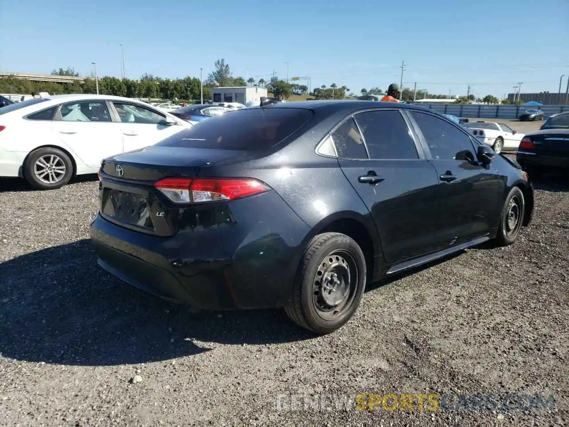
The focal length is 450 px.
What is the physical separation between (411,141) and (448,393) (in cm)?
211

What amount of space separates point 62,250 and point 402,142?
3463 millimetres

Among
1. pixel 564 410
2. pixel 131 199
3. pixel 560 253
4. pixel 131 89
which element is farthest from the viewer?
pixel 131 89

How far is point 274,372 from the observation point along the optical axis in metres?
2.70

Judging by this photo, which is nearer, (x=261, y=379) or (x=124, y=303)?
(x=261, y=379)

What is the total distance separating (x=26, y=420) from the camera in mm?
2240

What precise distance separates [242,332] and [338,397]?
94 centimetres

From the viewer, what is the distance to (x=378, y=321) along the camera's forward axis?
3352mm

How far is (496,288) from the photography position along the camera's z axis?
398 centimetres

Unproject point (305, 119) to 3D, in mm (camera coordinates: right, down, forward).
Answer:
(153, -681, 3227)

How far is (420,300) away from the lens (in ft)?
12.2

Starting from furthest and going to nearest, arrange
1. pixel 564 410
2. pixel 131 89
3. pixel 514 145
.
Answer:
1. pixel 131 89
2. pixel 514 145
3. pixel 564 410

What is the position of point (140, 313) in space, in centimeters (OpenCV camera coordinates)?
(-109, 75, 336)

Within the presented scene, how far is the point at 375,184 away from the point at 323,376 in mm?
1423

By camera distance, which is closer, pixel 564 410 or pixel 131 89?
pixel 564 410

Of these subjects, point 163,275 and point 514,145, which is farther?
point 514,145

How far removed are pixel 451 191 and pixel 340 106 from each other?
1.34 m

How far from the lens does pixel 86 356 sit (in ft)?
9.16

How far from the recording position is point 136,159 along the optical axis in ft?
9.89

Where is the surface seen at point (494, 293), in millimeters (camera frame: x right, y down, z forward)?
(1822, 695, 3857)

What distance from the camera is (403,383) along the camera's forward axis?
2.58 m

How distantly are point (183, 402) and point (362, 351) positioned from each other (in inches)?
46.8

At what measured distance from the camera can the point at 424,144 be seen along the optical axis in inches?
155
